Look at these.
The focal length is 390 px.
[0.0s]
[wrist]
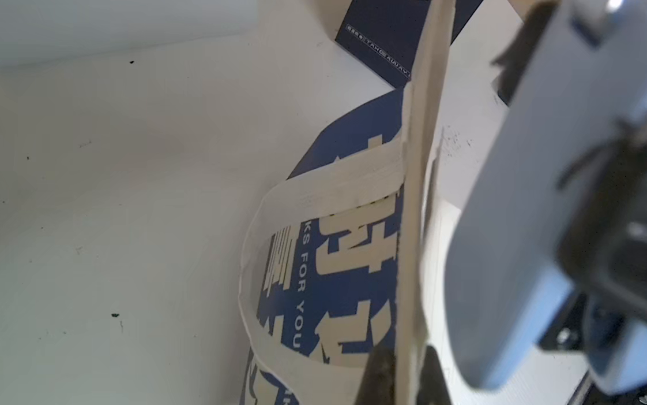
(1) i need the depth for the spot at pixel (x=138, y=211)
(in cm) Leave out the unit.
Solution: 38
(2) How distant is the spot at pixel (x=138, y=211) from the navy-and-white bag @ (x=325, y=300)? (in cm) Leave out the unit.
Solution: 24
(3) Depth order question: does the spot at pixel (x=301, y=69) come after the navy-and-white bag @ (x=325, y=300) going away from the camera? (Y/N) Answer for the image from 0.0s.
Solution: Y
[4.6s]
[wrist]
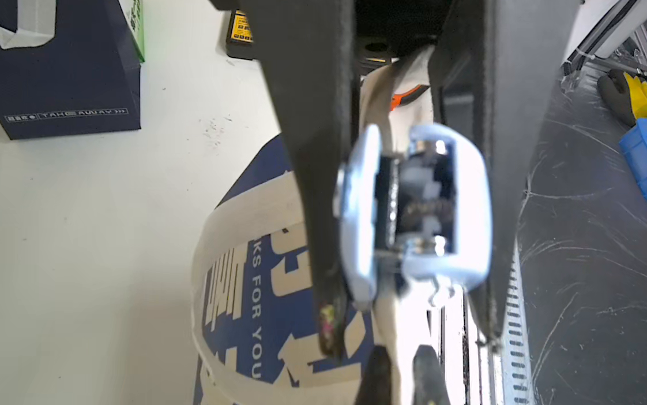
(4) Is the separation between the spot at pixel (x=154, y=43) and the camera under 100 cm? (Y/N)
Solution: Y
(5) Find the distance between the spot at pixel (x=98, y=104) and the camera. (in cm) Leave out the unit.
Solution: 47
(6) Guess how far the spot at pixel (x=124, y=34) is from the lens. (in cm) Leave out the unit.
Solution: 45
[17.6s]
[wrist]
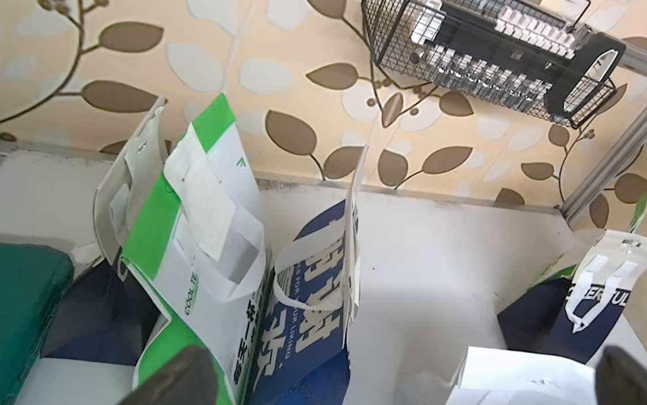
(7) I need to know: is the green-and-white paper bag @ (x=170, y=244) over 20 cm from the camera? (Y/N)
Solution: Y
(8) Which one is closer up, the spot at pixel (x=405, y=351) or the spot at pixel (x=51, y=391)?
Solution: spot at pixel (x=51, y=391)
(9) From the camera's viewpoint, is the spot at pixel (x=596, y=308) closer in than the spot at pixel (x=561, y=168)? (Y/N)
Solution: Y
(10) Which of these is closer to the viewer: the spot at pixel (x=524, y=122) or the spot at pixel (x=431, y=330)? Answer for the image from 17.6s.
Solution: spot at pixel (x=431, y=330)
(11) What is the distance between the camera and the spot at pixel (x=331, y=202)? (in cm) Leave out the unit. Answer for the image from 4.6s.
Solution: 9
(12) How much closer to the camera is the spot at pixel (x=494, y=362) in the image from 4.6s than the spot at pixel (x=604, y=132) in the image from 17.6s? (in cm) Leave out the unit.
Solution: 34
